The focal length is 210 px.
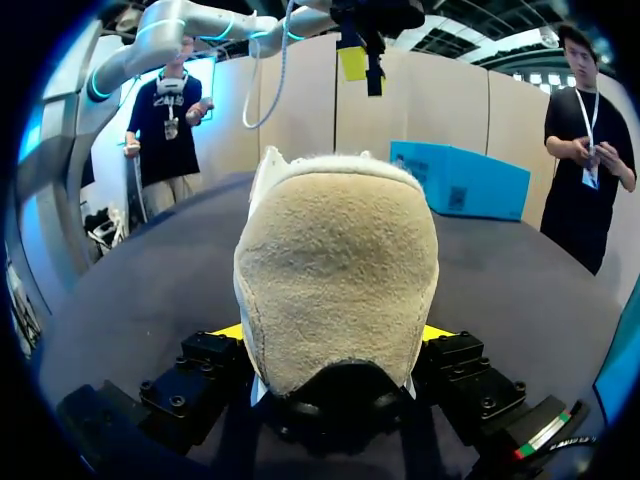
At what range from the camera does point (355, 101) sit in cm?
138.7

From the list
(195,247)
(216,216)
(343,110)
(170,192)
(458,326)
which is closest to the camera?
(458,326)

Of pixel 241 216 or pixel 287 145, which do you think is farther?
pixel 287 145

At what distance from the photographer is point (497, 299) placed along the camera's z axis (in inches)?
6.57

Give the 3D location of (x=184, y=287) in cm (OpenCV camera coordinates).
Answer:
(-15.4, 4.3, 17.3)

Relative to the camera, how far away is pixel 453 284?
0.635 ft

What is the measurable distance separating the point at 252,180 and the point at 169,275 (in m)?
0.524

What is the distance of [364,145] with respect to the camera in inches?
62.44

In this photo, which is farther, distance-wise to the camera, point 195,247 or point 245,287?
point 195,247

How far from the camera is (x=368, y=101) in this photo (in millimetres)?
1400

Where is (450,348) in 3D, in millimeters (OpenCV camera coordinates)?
(44, 39, 65)

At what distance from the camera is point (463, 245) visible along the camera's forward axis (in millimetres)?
273

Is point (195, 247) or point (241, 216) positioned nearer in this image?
point (195, 247)

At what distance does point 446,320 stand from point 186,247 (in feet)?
1.055

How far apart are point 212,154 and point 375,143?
60.76 inches

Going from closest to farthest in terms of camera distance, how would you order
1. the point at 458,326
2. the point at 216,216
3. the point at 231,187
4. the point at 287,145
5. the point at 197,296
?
the point at 458,326 < the point at 197,296 < the point at 216,216 < the point at 231,187 < the point at 287,145

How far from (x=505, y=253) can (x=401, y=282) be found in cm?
31.7

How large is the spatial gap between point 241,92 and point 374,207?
84.93 inches

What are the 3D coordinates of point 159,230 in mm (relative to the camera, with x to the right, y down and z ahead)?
(-330, -29, 296)

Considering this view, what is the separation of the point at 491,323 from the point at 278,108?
1984 mm

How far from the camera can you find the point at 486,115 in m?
1.278

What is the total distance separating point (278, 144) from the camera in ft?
5.515

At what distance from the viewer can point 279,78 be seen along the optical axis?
138.1 cm
